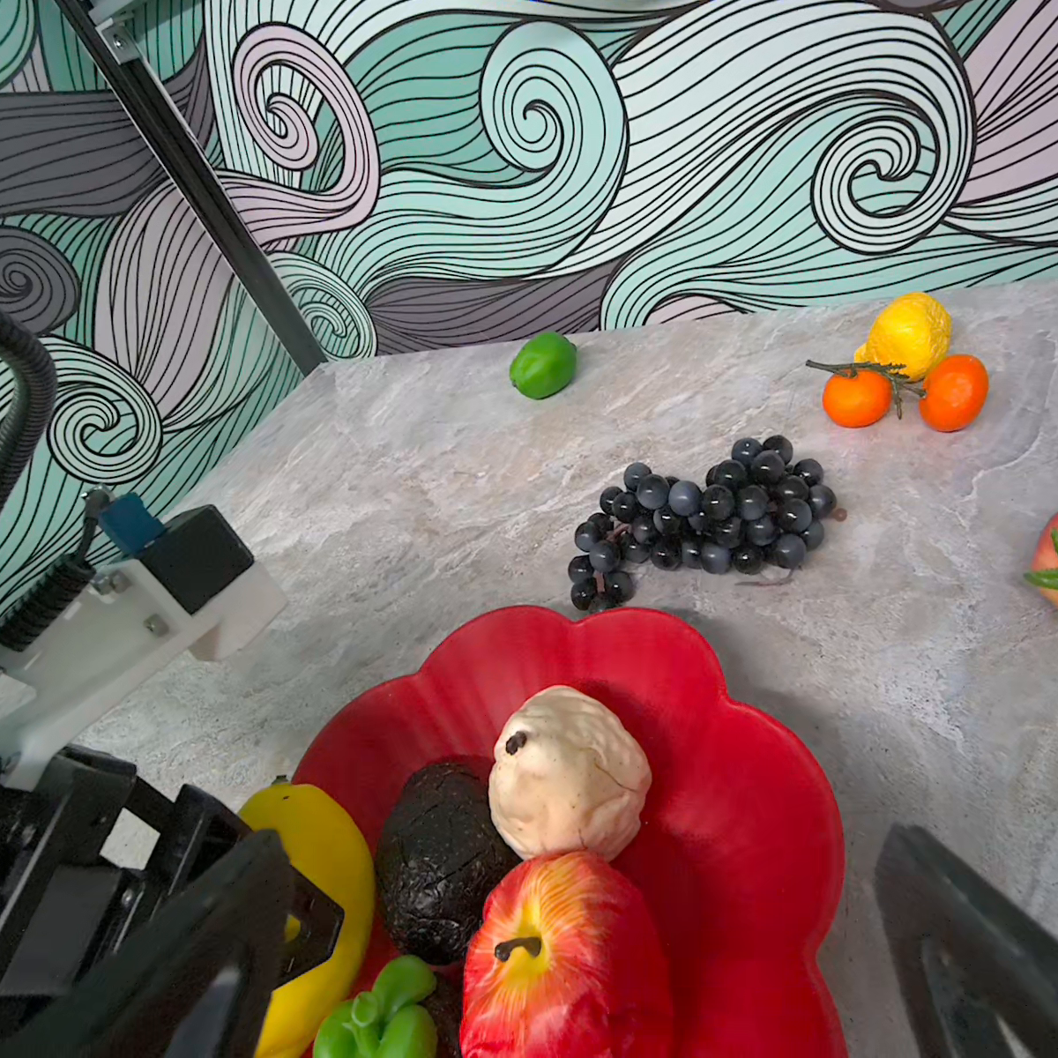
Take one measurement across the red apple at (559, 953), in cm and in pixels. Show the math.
Actual span: about 6.6 cm
Edges: (467, 953), (663, 953)
Span in the image = 663 - 467 = 196 px
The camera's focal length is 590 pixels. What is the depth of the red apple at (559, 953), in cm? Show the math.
Distance from the camera = focal length * actual span / span in the image = 590 * 6.6 / 196 = 19.9 cm
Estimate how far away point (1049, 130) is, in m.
0.425
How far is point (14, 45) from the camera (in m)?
0.559
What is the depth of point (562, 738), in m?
0.224
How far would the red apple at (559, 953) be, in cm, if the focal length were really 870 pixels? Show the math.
Distance from the camera = focal length * actual span / span in the image = 870 * 6.6 / 196 = 29.3 cm
